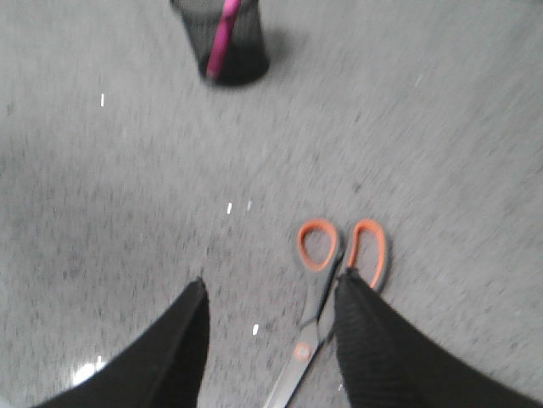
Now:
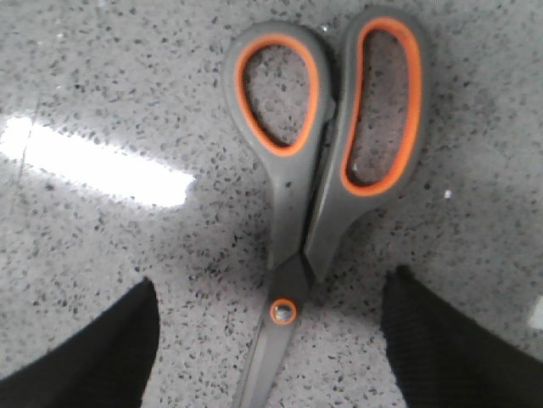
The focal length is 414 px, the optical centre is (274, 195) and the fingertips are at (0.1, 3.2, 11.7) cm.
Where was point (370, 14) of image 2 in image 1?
[361, 220]
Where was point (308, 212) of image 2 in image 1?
[323, 300]
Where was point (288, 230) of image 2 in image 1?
[311, 306]
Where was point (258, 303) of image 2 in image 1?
[290, 350]
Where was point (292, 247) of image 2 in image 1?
[311, 314]
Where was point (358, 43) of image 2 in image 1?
[355, 229]
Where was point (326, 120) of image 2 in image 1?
[338, 258]
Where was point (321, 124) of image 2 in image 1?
[335, 258]
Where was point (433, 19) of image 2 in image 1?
[393, 229]
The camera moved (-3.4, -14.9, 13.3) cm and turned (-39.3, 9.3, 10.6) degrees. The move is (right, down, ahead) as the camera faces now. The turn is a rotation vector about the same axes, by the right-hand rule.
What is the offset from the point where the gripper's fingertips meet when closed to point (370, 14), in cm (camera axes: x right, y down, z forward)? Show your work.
Same point in image 1: (361, 220)
Lens distortion: small
Corrected for the turn = (361, 220) rotated by (39.3, -9.3, -10.6) degrees = (275, -115)
Parallax in y = -115 - 14 = -129 px
Pixels from centre = -115 - 195 = -310 px
Depth = (focal length * move down - pixels from centre * move ahead) / parallax = (414 * (-14.9) - (-310) * 13.3) / (-129) = (-6168.6 - (-4123)) / (-129) = -2045.6 / (-129) = 15.9 cm
Right of the camera = (x - centre x) * depth / focal length = (370 - 274) * 15.9 / 414 = 3.7 cm
Down from the camera = (y - centre y) * depth / focal length = (14 - 195) * 15.9 / 414 = -7.0 cm
From the fingertips = (right, down, depth) - fingertips = (3.7, -7.0, 15.9) - (0.1, 3.2, 11.7) = (3.6, -10.2, 4.2) cm
Would closing now pinch that exact spot? no
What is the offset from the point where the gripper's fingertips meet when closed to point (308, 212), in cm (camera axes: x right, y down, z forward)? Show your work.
Same point in image 1: (323, 300)
Lens distortion: small
Corrected for the turn = (323, 300) rotated by (39.3, -9.3, -10.6) degrees = (245, -3)
Parallax in y = -3 - 212 = -215 px
Pixels from centre = -3 - 195 = -198 px
Depth = (focal length * move down - pixels from centre * move ahead) / parallax = (414 * (-14.9) - (-198) * 13.3) / (-215) = (-6168.6 - (-2633.4)) / (-215) = -3535.2 / (-215) = 16.4 cm
Right of the camera = (x - centre x) * depth / focal length = (308 - 274) * 16.4 / 414 = 1.3 cm
Down from the camera = (y - centre y) * depth / focal length = (212 - 195) * 16.4 / 414 = 0.7 cm
From the fingertips = (right, down, depth) - fingertips = (1.3, 0.7, 16.4) - (0.1, 3.2, 11.7) = (1.2, -2.5, 4.7) cm
Would closing now pinch that exact spot? no
